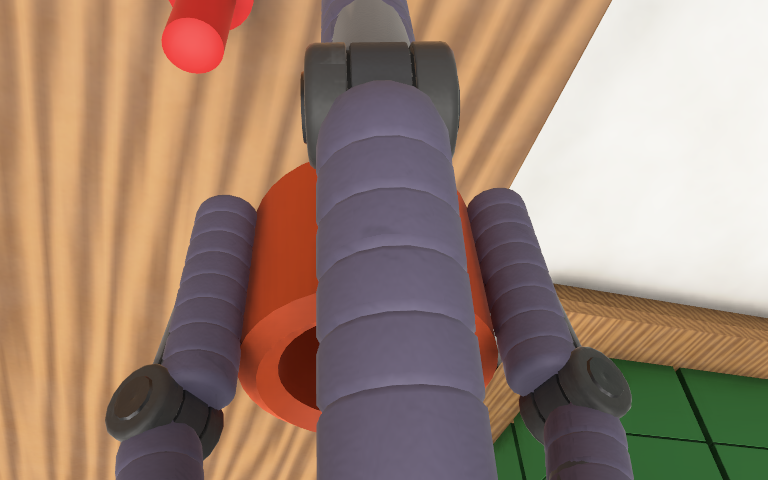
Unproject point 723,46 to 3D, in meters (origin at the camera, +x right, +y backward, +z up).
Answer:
(0.646, -1.236, 0.368)

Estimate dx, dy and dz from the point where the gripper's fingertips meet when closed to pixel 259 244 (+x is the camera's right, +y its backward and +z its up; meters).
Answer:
(-0.022, -0.004, -0.013)

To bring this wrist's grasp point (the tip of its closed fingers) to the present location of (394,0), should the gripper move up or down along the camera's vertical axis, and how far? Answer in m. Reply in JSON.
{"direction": "up", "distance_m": 0.023}

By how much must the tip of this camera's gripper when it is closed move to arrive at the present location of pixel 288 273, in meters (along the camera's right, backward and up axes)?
(-0.014, 0.011, -0.018)

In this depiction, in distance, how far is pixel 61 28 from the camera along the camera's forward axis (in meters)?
0.33

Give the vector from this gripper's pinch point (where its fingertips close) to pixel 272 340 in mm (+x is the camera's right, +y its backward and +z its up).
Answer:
(-16, 13, -30)

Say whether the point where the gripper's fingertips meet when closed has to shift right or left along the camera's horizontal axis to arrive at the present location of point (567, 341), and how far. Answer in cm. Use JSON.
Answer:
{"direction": "right", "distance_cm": 3.7}

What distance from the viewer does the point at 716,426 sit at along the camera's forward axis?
163.9 cm

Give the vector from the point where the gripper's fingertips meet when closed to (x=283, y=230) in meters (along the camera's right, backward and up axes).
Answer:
(-0.016, 0.002, -0.010)

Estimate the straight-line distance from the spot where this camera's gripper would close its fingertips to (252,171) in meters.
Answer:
0.28

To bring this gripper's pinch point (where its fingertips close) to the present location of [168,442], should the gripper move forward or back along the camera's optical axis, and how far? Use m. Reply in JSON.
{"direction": "back", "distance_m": 0.025}

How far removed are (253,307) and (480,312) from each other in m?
0.04

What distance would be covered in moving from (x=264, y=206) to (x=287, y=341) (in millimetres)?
36

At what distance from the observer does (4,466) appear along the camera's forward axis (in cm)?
64.4

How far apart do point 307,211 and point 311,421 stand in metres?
0.05

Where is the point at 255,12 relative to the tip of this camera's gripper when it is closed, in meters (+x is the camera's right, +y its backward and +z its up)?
(-0.062, -0.201, 0.104)

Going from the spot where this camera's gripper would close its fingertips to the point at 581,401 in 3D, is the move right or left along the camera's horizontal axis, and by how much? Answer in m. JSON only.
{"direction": "right", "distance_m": 0.038}

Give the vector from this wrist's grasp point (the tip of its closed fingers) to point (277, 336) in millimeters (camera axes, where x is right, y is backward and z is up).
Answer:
(-15, 14, -29)

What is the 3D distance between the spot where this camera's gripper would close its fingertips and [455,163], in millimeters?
283

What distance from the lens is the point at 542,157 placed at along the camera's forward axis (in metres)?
1.40
